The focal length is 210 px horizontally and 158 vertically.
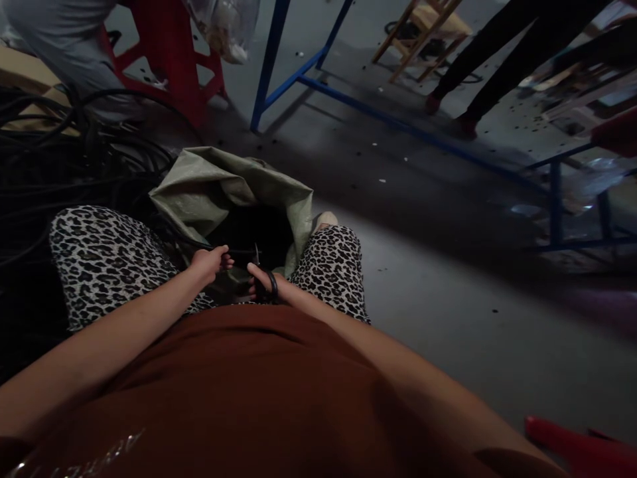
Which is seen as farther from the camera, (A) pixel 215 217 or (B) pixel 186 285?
(A) pixel 215 217

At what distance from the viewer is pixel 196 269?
32.0cm

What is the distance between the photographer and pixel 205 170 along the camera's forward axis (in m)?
0.397

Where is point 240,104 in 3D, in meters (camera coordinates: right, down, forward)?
(-0.395, -0.926, 1.005)

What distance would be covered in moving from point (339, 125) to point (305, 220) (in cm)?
104.9

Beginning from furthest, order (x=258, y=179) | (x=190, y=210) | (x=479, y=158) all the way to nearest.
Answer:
(x=479, y=158) → (x=258, y=179) → (x=190, y=210)

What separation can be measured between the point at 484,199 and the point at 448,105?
32.56 inches

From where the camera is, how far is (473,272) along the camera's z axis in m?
1.283

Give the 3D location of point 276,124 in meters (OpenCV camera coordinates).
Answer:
(-0.218, -0.794, 1.062)

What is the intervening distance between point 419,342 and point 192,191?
3.747ft

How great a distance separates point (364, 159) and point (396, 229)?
20.57 inches

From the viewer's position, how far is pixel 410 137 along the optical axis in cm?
141.7

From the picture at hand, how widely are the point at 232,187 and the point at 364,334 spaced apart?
1.570 feet

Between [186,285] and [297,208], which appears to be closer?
[186,285]

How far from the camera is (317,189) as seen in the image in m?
1.035

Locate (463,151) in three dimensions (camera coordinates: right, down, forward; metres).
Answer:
(0.860, -0.724, 1.560)

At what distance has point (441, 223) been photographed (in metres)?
1.288

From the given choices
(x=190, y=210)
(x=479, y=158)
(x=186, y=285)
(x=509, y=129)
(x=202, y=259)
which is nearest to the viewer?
(x=186, y=285)

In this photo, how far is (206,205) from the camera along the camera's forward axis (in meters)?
0.512

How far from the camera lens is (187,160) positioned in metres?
0.409

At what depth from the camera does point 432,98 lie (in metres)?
1.531

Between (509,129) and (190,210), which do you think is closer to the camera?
(190,210)

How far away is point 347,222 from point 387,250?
0.815 feet
